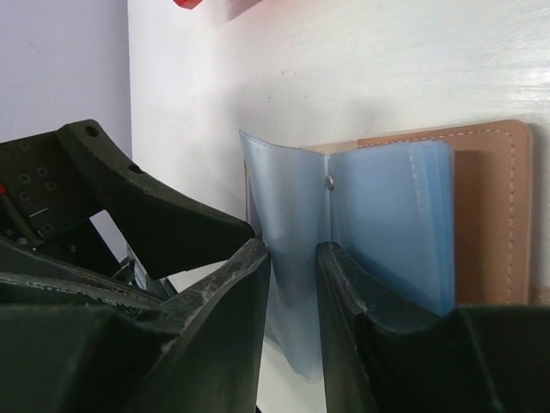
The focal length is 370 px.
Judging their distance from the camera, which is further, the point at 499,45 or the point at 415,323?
the point at 499,45

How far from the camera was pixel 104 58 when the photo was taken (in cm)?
59.8

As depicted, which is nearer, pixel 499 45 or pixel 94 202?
pixel 499 45

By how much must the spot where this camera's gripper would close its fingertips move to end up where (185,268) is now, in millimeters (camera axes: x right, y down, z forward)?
(-57, 17, 63)

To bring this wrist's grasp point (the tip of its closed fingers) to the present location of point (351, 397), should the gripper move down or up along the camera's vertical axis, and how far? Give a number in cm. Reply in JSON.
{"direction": "down", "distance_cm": 1.7}

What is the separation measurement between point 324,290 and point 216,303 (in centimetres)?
4.3

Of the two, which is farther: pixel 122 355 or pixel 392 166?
pixel 392 166

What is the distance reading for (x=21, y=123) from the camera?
566mm

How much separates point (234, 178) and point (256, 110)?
53 mm

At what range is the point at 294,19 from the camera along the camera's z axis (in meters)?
0.17

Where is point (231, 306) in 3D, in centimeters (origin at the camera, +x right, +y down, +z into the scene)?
(-1.0, 2.2, 8.4)

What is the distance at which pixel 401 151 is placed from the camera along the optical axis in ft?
0.34

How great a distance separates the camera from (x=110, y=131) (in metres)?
0.62

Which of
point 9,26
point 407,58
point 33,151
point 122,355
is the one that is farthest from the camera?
point 9,26

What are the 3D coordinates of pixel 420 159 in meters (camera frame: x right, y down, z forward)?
(0.039, -0.013, 0.097)

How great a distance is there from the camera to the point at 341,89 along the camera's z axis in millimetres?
148

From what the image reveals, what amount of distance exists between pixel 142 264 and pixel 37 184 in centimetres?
6.8

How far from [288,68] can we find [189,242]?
0.10 metres

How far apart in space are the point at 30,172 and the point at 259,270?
0.470ft

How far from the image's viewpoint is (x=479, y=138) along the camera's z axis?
9.6cm

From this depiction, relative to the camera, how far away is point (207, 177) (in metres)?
0.30

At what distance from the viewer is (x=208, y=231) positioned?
19.7cm

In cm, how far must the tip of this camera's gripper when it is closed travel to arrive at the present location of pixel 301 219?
2.2

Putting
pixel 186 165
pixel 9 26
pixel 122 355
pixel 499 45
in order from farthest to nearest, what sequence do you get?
pixel 9 26 > pixel 186 165 > pixel 499 45 > pixel 122 355

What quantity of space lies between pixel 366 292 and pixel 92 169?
0.570 feet

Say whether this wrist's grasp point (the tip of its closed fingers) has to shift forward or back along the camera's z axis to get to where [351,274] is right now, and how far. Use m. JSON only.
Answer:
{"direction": "back", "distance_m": 0.047}

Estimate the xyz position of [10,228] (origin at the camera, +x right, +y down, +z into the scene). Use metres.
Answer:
(-0.125, 0.010, 0.182)
